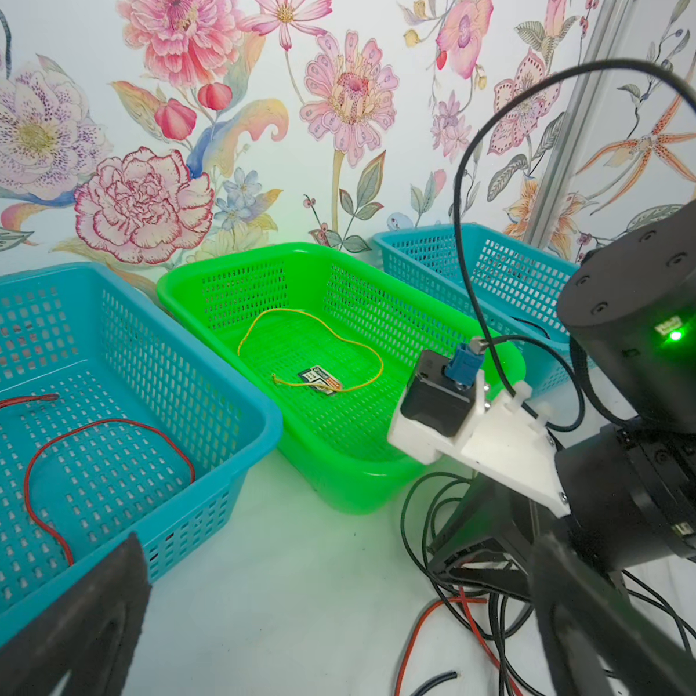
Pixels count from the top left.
**You're trying to reach the small printed tag at pixel [315, 375]. Move left or right?**
left

**Along the approach axis only, how far from the fingertips to the small printed tag at pixel [315, 375] in cm?**
about 34.7 centimeters

